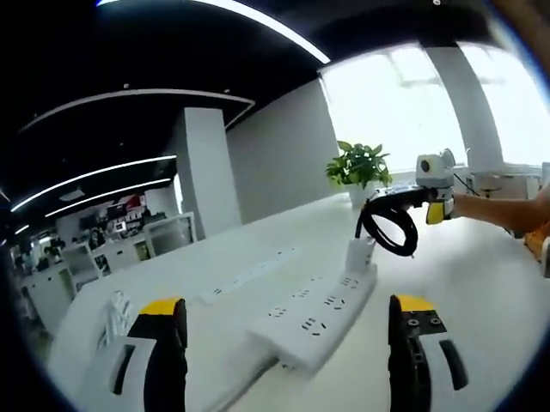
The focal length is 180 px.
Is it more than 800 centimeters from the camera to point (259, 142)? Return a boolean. False
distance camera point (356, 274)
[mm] That's 242 millimeters.
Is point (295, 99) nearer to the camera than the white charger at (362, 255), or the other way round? The white charger at (362, 255) is in front.
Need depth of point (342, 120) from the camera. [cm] 217 centimeters or so.
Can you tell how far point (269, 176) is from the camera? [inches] Point (269, 176) sits about 124 inches away.
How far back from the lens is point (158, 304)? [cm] 8 centimeters from the camera.
